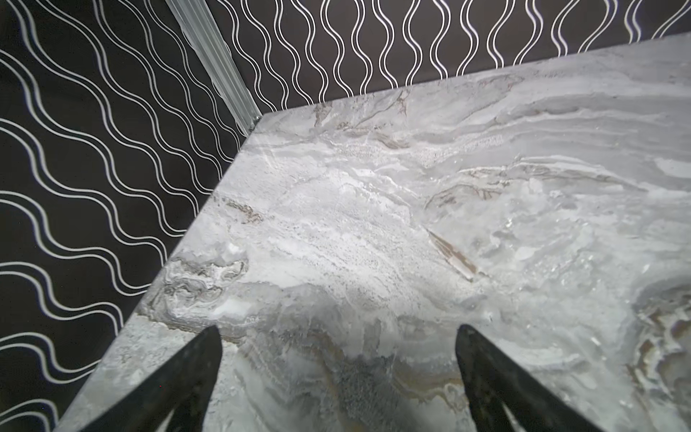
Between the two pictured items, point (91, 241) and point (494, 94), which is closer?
point (91, 241)

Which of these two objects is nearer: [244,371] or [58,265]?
[244,371]

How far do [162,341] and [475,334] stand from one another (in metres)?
0.240

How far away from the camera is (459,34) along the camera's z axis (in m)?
0.369

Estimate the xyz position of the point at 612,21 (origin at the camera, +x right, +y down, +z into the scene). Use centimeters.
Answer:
(37.3, -23.2, 32.9)

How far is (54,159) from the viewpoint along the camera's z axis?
0.235 metres

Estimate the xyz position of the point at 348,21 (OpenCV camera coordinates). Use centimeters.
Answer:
(1.2, -27.1, 38.3)

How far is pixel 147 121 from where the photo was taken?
0.322 m

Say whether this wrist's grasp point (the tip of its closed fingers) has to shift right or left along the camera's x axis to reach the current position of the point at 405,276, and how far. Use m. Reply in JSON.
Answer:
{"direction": "right", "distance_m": 0.051}

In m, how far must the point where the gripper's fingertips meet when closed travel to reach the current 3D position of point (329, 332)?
0.089

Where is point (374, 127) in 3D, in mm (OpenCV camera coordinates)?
(47, -99, 335)

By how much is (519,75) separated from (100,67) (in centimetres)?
51.9

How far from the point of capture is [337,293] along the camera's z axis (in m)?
0.192

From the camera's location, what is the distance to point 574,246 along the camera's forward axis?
16.9 centimetres

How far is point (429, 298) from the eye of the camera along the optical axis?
172 mm

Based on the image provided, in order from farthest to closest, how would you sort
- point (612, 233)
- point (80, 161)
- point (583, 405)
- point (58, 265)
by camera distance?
point (80, 161) > point (58, 265) > point (612, 233) > point (583, 405)

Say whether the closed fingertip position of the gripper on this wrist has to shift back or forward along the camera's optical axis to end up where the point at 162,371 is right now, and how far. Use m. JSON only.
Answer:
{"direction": "back", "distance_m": 0.025}

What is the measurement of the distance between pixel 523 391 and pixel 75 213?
37.0 centimetres

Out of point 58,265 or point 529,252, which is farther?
point 58,265

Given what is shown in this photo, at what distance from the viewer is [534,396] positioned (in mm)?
62

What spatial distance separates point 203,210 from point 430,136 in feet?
0.977

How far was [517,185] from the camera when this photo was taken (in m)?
0.214

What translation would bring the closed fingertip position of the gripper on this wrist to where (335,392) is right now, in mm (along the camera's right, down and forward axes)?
(-3, 59, 56)

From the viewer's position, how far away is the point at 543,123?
256mm

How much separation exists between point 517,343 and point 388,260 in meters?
0.093

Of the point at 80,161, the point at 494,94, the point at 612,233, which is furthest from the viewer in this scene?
the point at 494,94

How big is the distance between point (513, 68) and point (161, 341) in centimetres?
50.7
